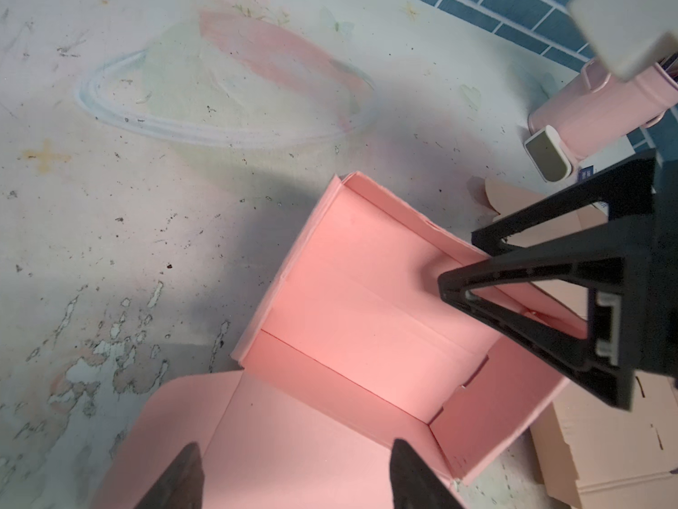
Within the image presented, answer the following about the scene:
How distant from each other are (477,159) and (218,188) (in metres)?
0.309

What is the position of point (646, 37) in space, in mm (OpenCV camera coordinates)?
(86, -57, 108)

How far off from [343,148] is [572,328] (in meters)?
0.215

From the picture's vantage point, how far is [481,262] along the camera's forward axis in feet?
0.510

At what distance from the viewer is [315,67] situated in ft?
1.068

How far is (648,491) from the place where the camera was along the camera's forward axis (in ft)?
1.017

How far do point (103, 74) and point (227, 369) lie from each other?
0.222 metres

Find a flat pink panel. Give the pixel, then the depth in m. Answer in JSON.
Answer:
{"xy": [294, 451], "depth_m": 0.172}

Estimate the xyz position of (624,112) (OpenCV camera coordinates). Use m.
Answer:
(0.319, -0.149, 0.419)

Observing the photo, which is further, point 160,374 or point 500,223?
point 500,223

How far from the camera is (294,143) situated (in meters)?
0.272

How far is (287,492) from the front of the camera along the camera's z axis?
0.162 meters

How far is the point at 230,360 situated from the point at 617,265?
0.590 ft

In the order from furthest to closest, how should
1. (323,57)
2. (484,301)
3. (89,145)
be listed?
1. (323,57)
2. (89,145)
3. (484,301)

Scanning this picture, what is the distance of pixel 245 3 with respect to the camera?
1.032ft

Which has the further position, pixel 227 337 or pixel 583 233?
pixel 227 337

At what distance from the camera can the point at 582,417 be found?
1.005ft

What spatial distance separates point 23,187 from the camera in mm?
159
